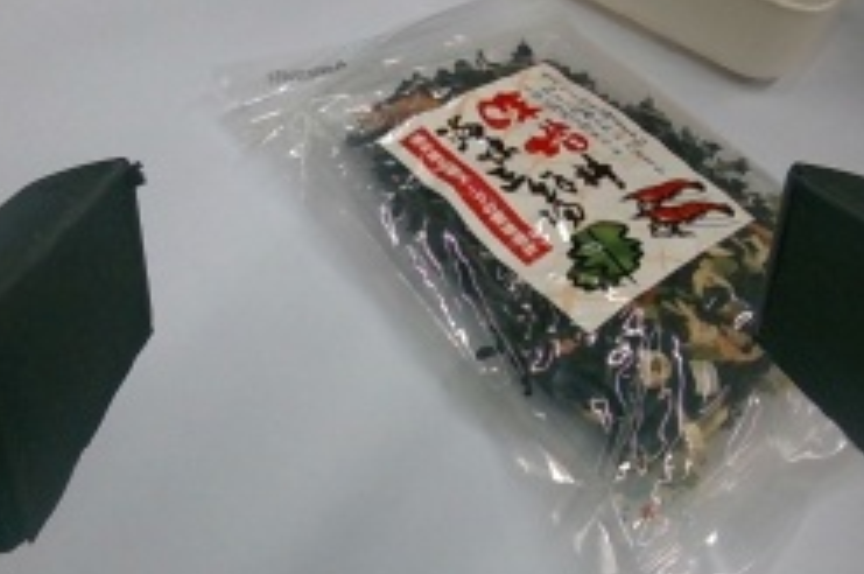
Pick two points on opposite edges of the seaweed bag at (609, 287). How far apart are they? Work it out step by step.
True size ≈ 26.3 cm
Edge pixels: (405, 30), (795, 520)
Apparent size = √((795 − 405)² + (520 − 30)²) = 626 px
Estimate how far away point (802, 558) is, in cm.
24.1
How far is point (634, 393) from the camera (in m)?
0.25
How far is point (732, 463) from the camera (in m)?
0.24
